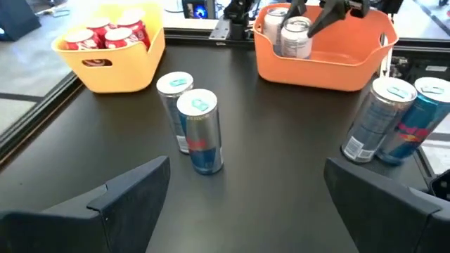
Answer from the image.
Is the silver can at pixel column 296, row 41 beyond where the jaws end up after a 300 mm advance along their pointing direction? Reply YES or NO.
YES
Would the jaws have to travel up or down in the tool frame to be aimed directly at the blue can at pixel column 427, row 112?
Down
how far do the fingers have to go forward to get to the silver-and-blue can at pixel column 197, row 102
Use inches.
Approx. 7 in
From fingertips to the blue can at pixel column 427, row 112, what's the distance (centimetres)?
Approx. 31 cm
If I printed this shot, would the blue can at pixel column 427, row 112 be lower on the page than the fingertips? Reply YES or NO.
NO
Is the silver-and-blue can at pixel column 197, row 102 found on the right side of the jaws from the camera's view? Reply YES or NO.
NO
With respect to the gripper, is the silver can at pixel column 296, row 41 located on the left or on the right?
Right
